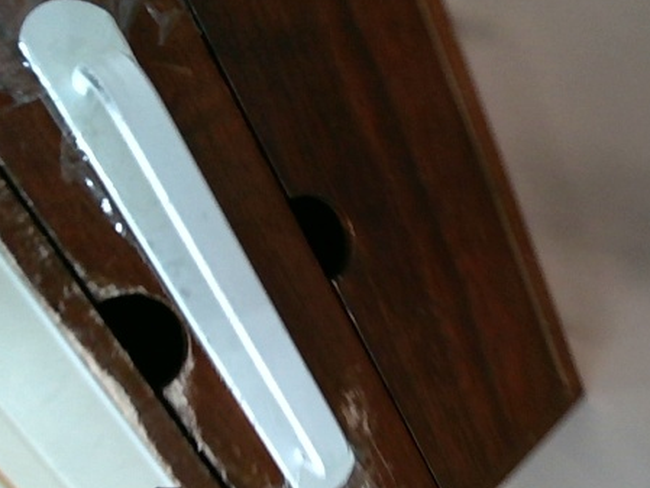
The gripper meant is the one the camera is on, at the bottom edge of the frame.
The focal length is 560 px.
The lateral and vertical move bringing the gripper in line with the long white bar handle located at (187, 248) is 57 millimetres left and 61 millimetres up.
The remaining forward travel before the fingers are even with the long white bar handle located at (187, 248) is 44 millimetres.
